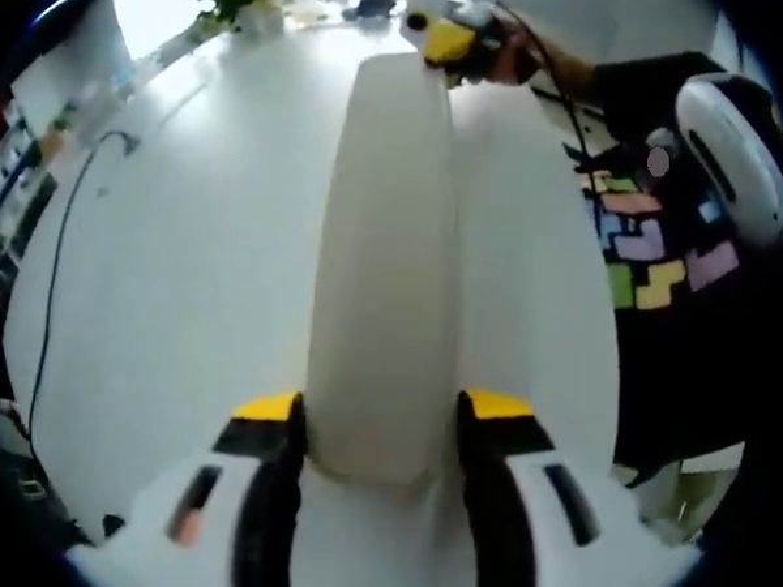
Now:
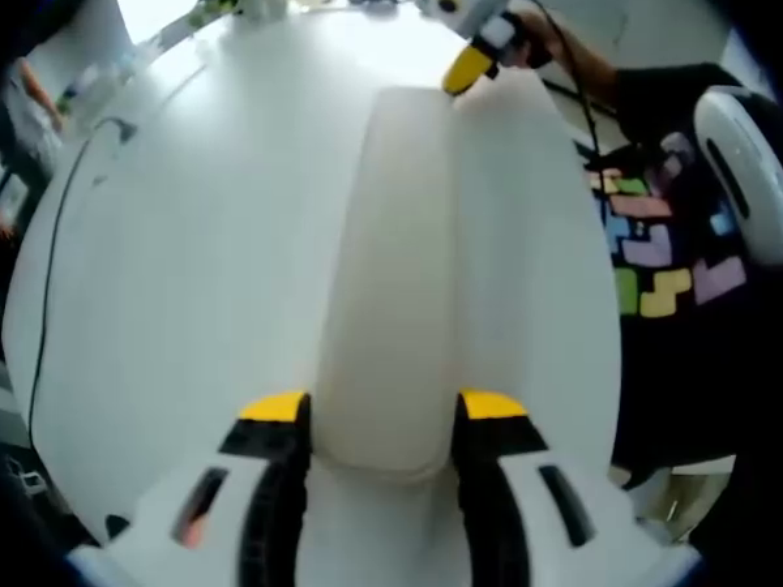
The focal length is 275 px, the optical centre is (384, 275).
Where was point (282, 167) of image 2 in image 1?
[279, 177]
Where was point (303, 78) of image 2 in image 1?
[299, 93]
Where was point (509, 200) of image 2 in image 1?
[500, 203]
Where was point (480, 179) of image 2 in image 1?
[471, 184]
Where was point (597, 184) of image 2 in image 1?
[587, 184]
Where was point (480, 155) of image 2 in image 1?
[471, 162]
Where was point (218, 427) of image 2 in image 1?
[211, 428]
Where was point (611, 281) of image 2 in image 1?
[605, 278]
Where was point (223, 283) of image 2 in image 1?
[221, 287]
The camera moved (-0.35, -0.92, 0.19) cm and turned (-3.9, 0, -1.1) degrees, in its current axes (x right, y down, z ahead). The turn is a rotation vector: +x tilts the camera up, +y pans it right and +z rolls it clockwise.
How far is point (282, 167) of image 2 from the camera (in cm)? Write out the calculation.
Same point in image 1: (279, 177)
Lens distortion: too large to triangulate
Depth by eye ≈ 18.0 cm
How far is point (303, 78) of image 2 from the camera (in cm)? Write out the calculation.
Same point in image 1: (299, 93)
Lens distortion: too large to triangulate
Depth by eye ≈ 24.2 cm
